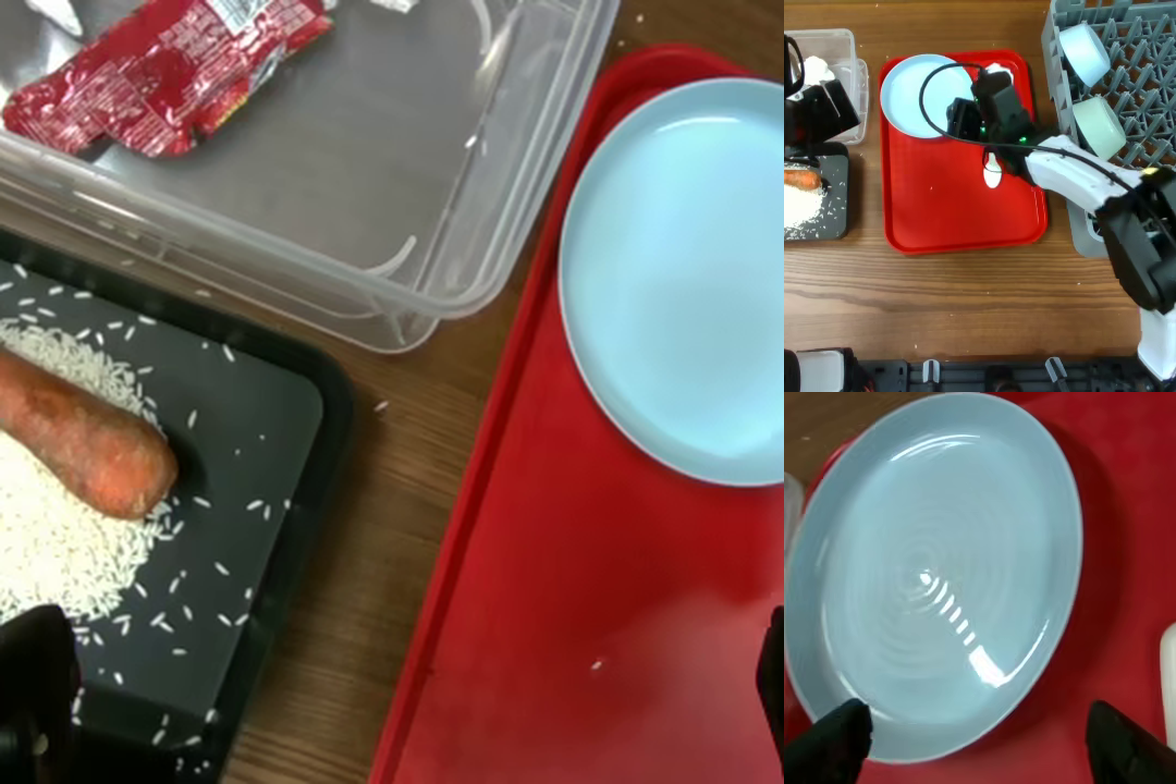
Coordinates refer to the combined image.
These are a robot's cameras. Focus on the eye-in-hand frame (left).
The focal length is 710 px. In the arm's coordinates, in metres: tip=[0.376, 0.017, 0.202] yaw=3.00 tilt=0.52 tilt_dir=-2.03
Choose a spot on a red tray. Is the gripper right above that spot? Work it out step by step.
Red tray: pixel (600, 632)
Spot straight below the gripper: (332, 492)
Offset right in the picture: about 0.123 m
Offset up in the picture: about -0.065 m
Picture right, in the arm's axes = (cos(yaw), sin(yaw)) = (cos(3.00), sin(3.00)) = (-0.990, 0.141)
Picture up, in the arm's axes = (-sin(yaw), cos(yaw)) = (-0.141, -0.990)
Move = offset right * picture right + offset up * picture up = 0.123 * (-0.990, 0.141) + (-0.065) * (-0.141, -0.990) = (-0.113, 0.082) m
New position = tip + move = (0.376, 0.017) + (-0.113, 0.082) = (0.263, 0.099) m
Length of the move = sqrt((-0.113)^2 + 0.082^2) = 0.140 m
Lined up (within 0.02 m)? 0.140 >= 0.02, so no
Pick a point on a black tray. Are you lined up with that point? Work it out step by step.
Black tray: pixel (270, 436)
Spot straight below the gripper: (332, 492)
Offset right in the picture: about -0.027 m
Offset up in the picture: about 0.023 m
Picture right, in the arm's axes = (cos(yaw), sin(yaw)) = (cos(3.00), sin(3.00)) = (-0.990, 0.141)
Picture up, in the arm's axes = (-sin(yaw), cos(yaw)) = (-0.141, -0.990)
Move = offset right * picture right + offset up * picture up = -0.027 * (-0.990, 0.141) + 0.023 * (-0.141, -0.990) = (0.023, -0.027) m
New position = tip + move = (0.376, 0.017) + (0.023, -0.027) = (0.399, -0.010) m
Length of the move = sqrt(0.023^2 + (-0.027)^2) = 0.035 m
Lined up (within 0.02 m)? 0.035 >= 0.02, so no
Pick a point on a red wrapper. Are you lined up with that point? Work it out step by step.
Red wrapper: pixel (162, 64)
Spot straight below the gripper: (332, 492)
Offset right in the picture: about -0.072 m
Offset up in the picture: about 0.169 m
Picture right, in the arm's axes = (cos(yaw), sin(yaw)) = (cos(3.00), sin(3.00)) = (-0.990, 0.141)
Picture up, in the arm's axes = (-sin(yaw), cos(yaw)) = (-0.141, -0.990)
Move = offset right * picture right + offset up * picture up = -0.072 * (-0.990, 0.141) + 0.169 * (-0.141, -0.990) = (0.047, -0.177) m
New position = tip + move = (0.376, 0.017) + (0.047, -0.177) = (0.423, -0.160) m
Length of the move = sqrt(0.047^2 + (-0.177)^2) = 0.183 m
Lined up (within 0.02 m)? 0.183 >= 0.02, so no
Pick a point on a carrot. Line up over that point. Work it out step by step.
Carrot: pixel (1, 392)
Spot straight below the gripper: (332, 492)
Offset right in the picture: about -0.121 m
Offset up in the picture: about 0.038 m
Picture right, in the arm's axes = (cos(yaw), sin(yaw)) = (cos(3.00), sin(3.00)) = (-0.990, 0.141)
Picture up, in the arm's axes = (-sin(yaw), cos(yaw)) = (-0.141, -0.990)
Move = offset right * picture right + offset up * picture up = -0.121 * (-0.990, 0.141) + 0.038 * (-0.141, -0.990) = (0.114, -0.055) m
New position = tip + move = (0.376, 0.017) + (0.114, -0.055) = (0.490, -0.038) m
Length of the move = sqrt(0.114^2 + (-0.055)^2) = 0.127 m
Lined up already (within 0.02 m)? 0.127 >= 0.02, so no
